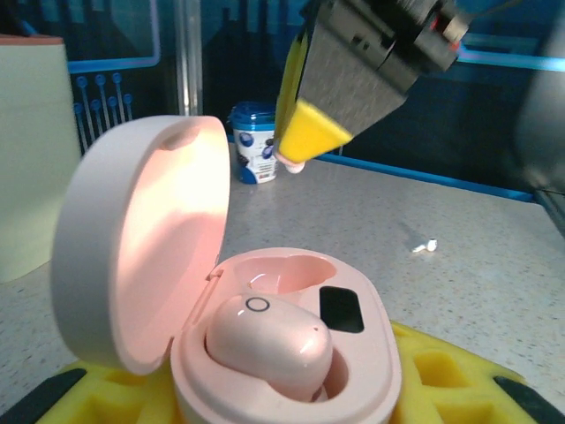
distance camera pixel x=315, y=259 Approx. 89 mm
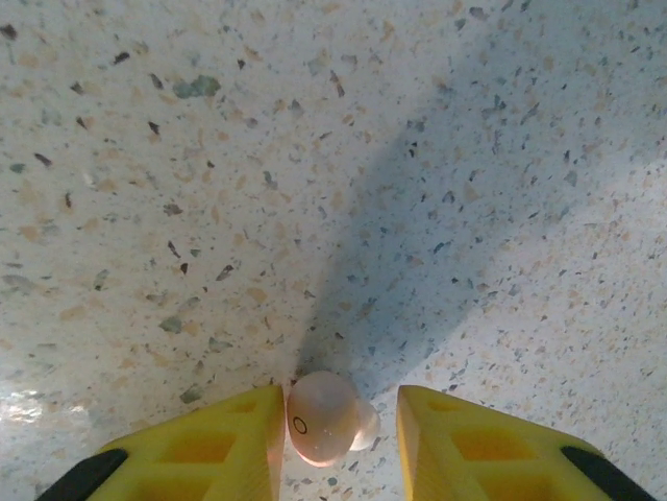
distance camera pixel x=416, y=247 Approx. 99 mm
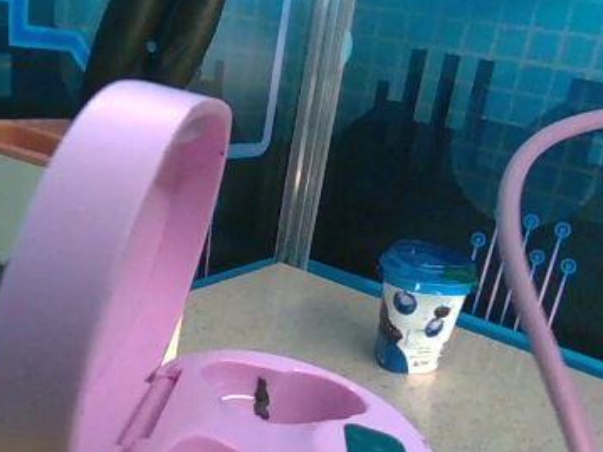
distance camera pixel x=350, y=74 Approx. 891 mm
